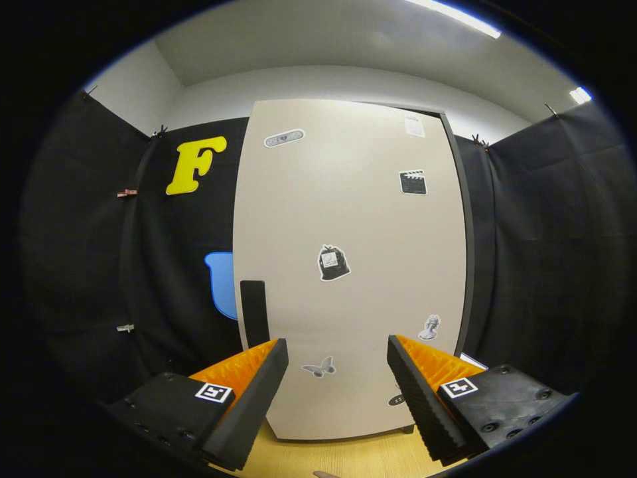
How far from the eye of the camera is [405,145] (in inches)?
12.02

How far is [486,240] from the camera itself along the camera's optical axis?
33.52 inches

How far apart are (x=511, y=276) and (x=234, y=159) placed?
1.406 meters

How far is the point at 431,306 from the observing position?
28.0 cm

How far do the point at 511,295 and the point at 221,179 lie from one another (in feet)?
4.738

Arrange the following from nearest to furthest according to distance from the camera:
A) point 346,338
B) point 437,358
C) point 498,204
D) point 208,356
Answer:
point 437,358
point 346,338
point 208,356
point 498,204

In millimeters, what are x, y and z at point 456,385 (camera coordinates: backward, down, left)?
(-58, 72, -58)

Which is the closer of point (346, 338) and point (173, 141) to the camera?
point (346, 338)

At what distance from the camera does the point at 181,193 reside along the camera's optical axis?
30.64 inches

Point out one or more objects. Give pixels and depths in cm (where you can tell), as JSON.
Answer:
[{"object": "light wooden floor", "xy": [330, 458]}, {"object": "dark vertical handle", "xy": [254, 312], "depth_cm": 25.9}, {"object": "pale grey room wall", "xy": [135, 83]}, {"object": "shoe cabinet", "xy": [350, 265], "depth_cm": 27.7}]

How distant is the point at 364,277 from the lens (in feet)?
0.908

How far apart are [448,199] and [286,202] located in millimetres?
252

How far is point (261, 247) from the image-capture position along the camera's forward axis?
0.270m

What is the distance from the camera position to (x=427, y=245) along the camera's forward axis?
28.9cm

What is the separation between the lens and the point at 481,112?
0.977 metres

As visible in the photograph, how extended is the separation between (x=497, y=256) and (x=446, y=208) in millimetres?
901

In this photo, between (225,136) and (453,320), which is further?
(225,136)

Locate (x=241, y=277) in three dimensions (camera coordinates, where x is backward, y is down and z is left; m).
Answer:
(-0.263, 0.055, 0.100)
